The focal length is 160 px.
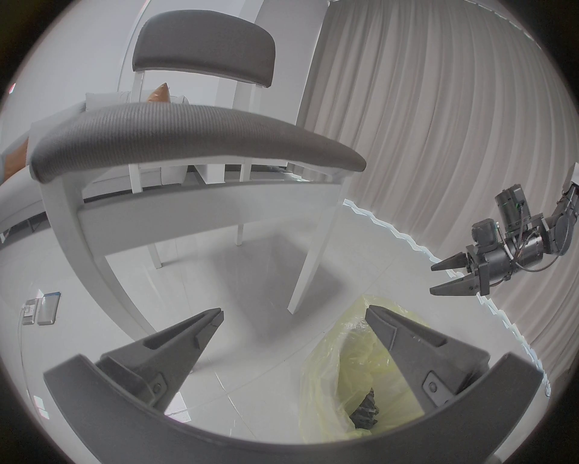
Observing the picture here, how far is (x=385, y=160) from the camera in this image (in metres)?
1.18

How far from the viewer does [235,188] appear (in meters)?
0.13

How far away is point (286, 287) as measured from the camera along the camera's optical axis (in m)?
0.54

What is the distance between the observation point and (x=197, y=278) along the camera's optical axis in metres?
0.47

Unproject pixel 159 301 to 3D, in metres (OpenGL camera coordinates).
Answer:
(-0.391, -0.204, -0.357)

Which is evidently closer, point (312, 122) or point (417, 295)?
point (417, 295)

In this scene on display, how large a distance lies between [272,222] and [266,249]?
0.25 meters

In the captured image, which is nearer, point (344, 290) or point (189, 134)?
point (189, 134)

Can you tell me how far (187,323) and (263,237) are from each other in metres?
0.69

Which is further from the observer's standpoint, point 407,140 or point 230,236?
point 407,140

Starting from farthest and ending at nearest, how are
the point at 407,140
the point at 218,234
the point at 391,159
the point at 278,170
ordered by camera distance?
the point at 278,170
the point at 391,159
the point at 407,140
the point at 218,234

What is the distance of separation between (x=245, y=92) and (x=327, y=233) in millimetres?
1819

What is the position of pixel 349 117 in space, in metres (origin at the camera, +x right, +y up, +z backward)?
(0.586, 1.145, -1.283)

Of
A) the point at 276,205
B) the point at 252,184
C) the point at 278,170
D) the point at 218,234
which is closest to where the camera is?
the point at 252,184

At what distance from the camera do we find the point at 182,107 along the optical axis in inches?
2.57

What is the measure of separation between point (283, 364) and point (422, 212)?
1.41 metres

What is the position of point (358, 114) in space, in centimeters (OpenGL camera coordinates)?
(66.6, 116.9, -123.7)

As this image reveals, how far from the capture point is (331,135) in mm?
1488

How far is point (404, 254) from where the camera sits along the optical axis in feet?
3.07

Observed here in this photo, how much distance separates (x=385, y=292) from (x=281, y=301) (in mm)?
461

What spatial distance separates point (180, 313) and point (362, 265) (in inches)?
30.31

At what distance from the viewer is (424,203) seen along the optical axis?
1.02m

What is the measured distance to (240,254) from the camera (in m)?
0.62
